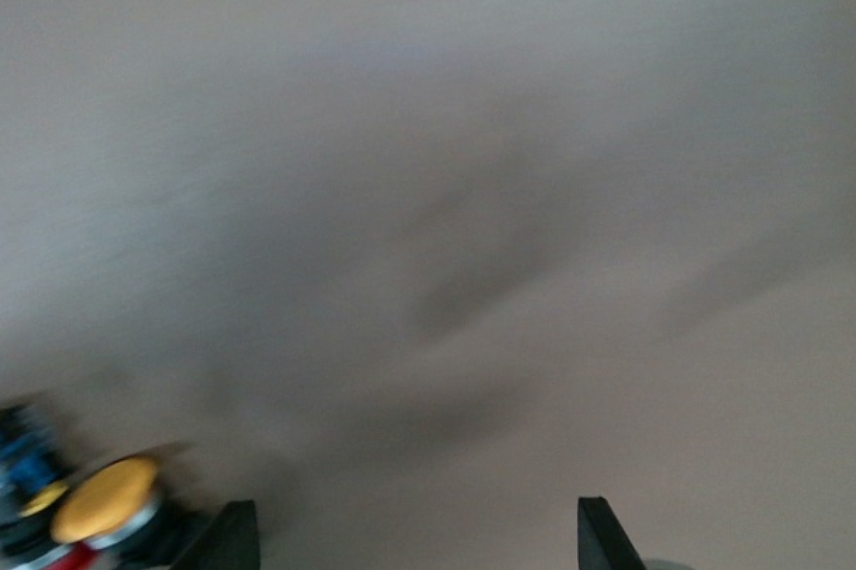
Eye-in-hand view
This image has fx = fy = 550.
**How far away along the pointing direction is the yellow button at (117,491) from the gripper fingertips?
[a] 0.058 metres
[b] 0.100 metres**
a

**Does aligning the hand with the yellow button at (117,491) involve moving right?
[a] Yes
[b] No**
b

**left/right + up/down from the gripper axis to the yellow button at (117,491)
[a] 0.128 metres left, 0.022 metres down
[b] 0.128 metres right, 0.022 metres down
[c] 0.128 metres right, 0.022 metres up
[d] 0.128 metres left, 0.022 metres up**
a

